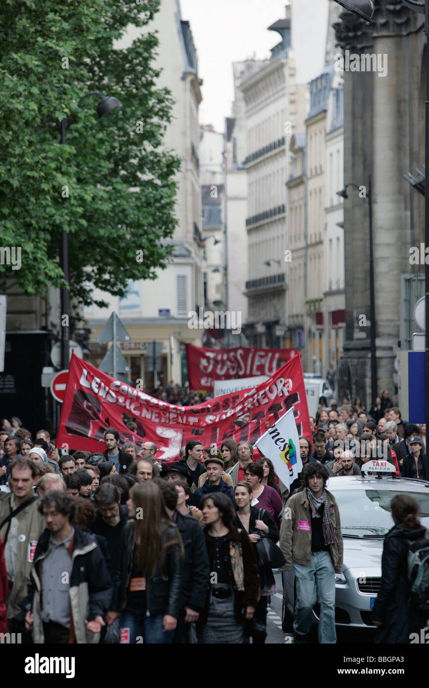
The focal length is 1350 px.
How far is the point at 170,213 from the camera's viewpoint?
32406 mm

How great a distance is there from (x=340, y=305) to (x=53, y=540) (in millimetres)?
69272

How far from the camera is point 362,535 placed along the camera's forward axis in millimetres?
11938

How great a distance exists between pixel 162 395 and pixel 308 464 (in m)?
30.8

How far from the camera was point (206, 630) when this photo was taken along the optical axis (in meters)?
8.78

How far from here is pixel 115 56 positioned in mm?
32750

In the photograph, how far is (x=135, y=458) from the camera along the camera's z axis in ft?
49.4

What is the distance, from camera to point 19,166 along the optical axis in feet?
76.2

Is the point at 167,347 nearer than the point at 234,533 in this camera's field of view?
No

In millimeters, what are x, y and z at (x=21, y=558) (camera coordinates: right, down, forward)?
(-1285, 1424, 8969)

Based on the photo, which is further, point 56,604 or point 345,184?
point 345,184

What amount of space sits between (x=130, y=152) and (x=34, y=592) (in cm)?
2434

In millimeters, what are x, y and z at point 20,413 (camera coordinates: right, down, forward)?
(-4718, 1677, 32750)

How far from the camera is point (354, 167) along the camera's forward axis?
4403cm

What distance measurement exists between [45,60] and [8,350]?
32.8 ft

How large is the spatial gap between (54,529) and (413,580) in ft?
7.77

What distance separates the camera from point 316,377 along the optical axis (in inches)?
2133

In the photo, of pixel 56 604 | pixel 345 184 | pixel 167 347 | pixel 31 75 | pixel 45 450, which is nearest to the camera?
pixel 56 604

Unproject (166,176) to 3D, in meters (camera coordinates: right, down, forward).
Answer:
(-1.17, -4.06, 32.81)

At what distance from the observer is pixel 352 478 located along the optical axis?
43.2 ft

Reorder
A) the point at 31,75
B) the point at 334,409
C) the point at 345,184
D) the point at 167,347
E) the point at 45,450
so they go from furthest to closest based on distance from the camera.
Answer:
the point at 167,347, the point at 345,184, the point at 334,409, the point at 31,75, the point at 45,450

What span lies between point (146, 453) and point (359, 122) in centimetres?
3071

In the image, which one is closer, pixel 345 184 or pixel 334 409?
pixel 334 409
